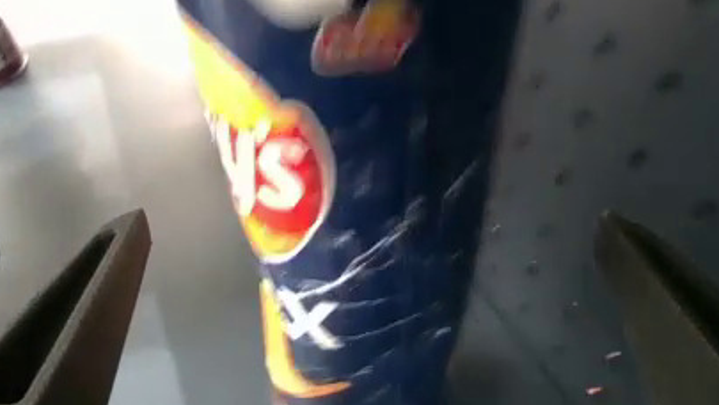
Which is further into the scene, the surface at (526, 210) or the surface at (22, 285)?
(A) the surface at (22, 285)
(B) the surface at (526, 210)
(A)

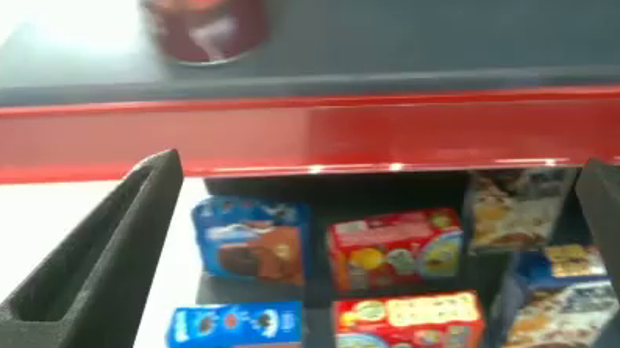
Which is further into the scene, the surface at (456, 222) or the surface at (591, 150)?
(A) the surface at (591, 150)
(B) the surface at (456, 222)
(B)

